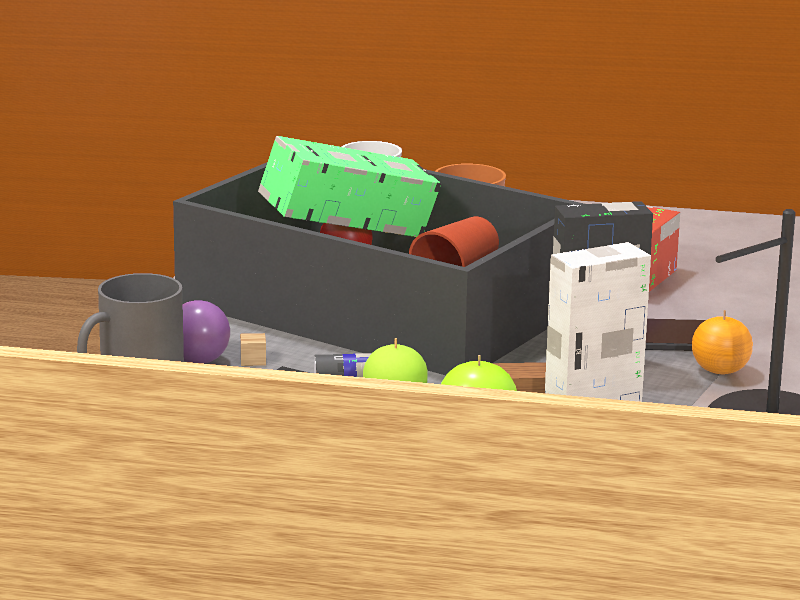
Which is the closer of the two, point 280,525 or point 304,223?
point 280,525

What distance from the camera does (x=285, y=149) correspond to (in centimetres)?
239.9

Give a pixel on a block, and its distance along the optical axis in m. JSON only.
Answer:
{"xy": [253, 349], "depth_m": 2.291}

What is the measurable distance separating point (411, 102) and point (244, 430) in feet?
10.230

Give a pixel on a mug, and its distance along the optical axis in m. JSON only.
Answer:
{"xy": [138, 318], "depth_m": 2.176}

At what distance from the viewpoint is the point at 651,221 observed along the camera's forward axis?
2246mm

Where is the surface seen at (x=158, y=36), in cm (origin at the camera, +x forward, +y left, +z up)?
(484.2, 53.2, 58.0)

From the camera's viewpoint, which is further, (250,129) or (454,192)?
(250,129)

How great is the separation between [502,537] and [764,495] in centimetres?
21.3

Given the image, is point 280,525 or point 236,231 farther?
point 236,231

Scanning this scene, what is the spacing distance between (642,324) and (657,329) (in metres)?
0.238

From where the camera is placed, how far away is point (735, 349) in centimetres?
226.6

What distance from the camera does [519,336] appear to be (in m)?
2.355

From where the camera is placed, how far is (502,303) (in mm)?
2306

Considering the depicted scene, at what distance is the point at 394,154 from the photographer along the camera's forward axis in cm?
264.6

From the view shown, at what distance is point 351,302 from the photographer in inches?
91.47

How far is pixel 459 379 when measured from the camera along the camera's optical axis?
2.113 m

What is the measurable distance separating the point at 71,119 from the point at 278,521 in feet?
10.624

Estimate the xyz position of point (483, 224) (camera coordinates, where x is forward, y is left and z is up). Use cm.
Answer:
(240.7, -9.1, 8.3)
